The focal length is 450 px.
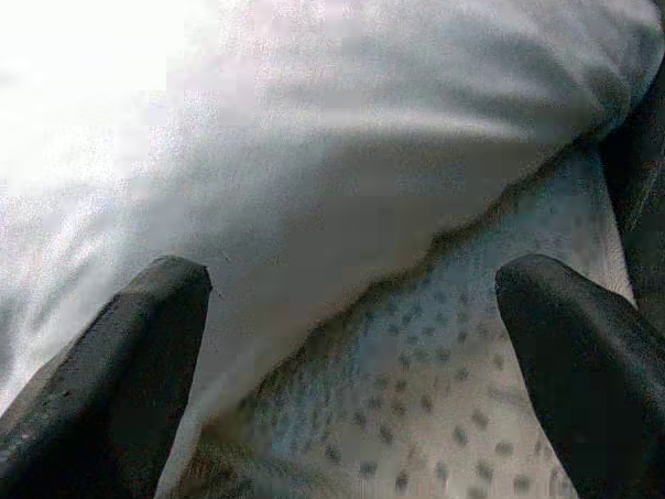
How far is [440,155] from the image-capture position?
0.200 meters

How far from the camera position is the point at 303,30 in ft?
0.574

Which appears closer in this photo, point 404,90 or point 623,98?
point 404,90

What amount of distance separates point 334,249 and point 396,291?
0.377 feet

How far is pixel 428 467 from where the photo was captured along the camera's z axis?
0.203m

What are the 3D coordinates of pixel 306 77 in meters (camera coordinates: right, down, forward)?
(-0.009, -0.061, 0.161)

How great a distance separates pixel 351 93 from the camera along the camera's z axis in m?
0.167

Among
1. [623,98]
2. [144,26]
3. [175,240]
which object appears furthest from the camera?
[623,98]

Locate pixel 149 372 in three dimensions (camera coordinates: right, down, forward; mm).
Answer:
(-28, 19, 69)

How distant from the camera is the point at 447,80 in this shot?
8.07 inches

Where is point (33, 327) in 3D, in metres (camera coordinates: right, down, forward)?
(-0.085, 0.022, 0.127)

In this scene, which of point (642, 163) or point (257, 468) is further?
point (642, 163)

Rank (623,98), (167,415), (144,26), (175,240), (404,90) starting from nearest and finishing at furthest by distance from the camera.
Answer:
(167,415)
(175,240)
(144,26)
(404,90)
(623,98)

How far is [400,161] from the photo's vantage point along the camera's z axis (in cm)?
18.1

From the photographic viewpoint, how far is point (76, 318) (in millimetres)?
127

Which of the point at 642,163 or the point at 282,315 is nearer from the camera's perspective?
the point at 282,315

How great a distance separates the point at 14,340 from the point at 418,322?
0.196 m

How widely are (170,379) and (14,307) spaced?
79 mm

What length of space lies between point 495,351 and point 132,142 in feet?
0.707

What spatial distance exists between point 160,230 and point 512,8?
226 millimetres

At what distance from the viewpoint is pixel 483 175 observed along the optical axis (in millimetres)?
237

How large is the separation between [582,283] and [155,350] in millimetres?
75

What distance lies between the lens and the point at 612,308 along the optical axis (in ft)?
0.241
